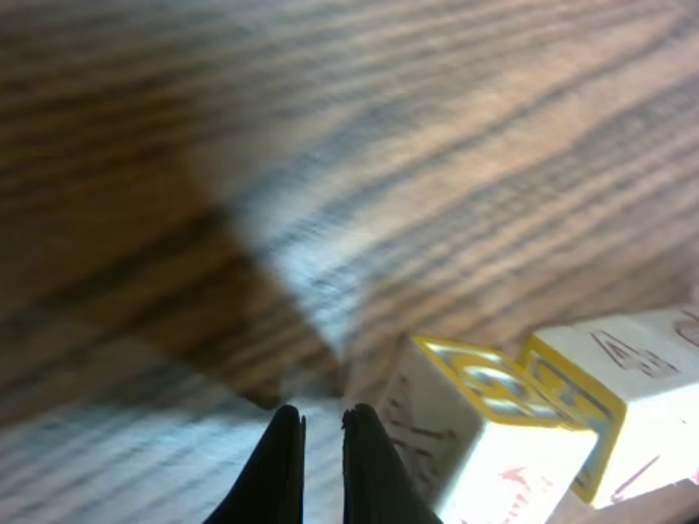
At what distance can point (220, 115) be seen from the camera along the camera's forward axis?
0.072 meters

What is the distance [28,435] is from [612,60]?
0.131 m

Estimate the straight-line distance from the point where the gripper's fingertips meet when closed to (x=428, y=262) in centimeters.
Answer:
4.1

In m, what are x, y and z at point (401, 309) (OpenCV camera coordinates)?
(0.011, 0.010, 0.101)

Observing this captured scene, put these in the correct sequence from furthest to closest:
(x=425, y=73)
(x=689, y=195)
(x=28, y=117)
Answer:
1. (x=689, y=195)
2. (x=425, y=73)
3. (x=28, y=117)

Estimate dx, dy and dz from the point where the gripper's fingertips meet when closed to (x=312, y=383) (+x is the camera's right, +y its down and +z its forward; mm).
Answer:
(-1, -8, 5)

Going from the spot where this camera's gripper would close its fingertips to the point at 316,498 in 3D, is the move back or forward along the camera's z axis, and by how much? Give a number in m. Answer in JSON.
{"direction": "forward", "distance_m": 0.021}

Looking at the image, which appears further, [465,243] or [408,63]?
[465,243]

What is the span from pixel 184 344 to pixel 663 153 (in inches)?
4.45

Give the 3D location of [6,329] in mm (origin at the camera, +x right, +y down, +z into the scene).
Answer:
(-55, 11, 71)

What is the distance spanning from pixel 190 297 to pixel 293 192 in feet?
0.085

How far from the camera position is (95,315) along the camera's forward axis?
0.076 metres

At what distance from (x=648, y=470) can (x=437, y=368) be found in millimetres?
56

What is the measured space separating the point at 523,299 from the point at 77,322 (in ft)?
0.311

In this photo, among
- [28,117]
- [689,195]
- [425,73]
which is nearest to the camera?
[28,117]

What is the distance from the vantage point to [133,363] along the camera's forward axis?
82mm

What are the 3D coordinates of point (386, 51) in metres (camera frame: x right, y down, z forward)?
(0.006, -0.034, 0.078)

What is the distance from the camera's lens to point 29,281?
0.070 meters

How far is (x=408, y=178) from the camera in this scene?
0.292ft

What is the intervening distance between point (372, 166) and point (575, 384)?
0.219ft

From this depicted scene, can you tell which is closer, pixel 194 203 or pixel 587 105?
pixel 194 203

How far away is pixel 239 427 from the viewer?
9.8cm

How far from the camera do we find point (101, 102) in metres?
0.065

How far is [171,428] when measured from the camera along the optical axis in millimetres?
91

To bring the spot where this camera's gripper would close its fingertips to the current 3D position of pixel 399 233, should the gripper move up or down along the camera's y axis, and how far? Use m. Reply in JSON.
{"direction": "up", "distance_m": 0.040}

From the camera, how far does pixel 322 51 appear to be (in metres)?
0.074
